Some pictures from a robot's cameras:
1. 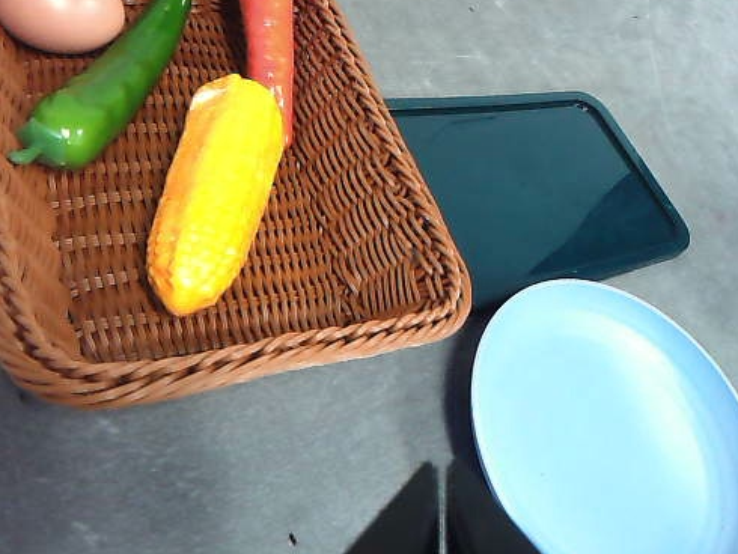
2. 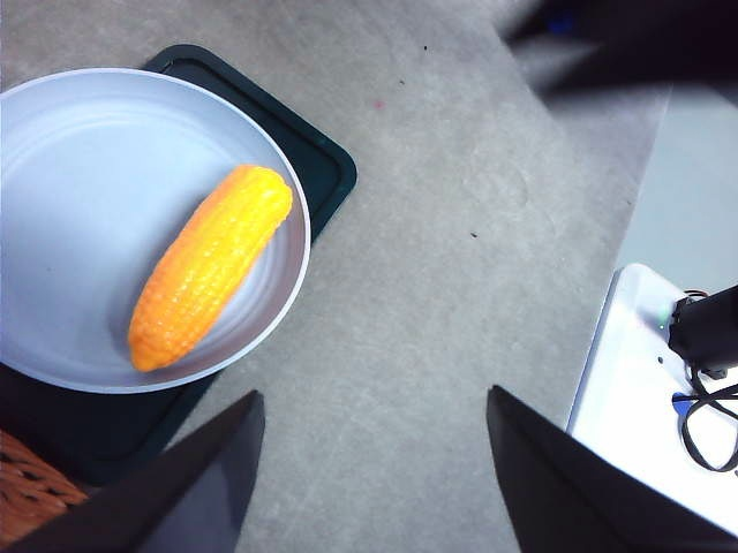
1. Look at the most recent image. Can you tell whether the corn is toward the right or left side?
Left
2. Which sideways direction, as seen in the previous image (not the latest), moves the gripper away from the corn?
Right
